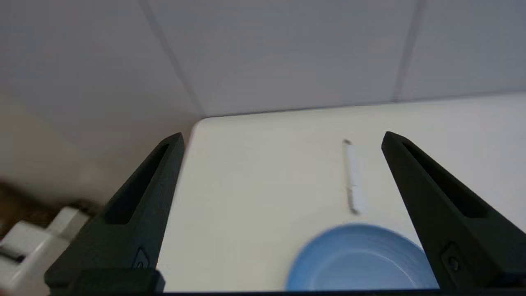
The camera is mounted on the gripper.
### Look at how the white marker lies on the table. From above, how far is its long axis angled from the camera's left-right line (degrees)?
86

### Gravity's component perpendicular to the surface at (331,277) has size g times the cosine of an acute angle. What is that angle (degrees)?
4

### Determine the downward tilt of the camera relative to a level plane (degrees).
51

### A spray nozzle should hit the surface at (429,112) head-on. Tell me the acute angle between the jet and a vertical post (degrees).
0

